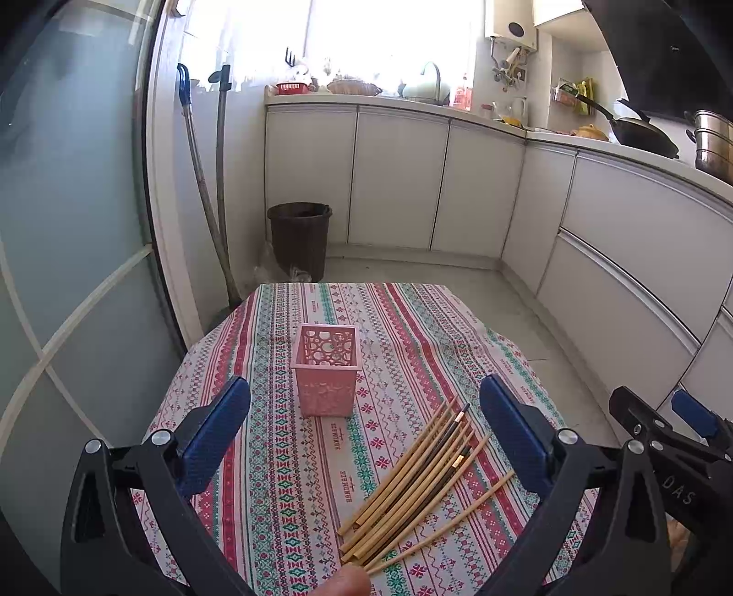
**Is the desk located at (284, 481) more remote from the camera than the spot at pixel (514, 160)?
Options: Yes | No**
No

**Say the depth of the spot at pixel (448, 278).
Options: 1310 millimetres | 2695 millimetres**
1310 millimetres

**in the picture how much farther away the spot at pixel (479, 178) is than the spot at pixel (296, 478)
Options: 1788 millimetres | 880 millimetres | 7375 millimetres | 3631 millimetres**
880 millimetres

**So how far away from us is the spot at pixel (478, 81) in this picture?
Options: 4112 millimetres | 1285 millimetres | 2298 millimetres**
1285 millimetres

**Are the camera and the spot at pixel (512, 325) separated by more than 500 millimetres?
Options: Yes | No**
Yes

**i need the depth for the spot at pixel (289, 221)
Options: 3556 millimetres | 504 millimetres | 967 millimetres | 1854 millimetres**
967 millimetres

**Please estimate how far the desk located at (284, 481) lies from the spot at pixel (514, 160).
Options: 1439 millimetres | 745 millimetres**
1439 millimetres

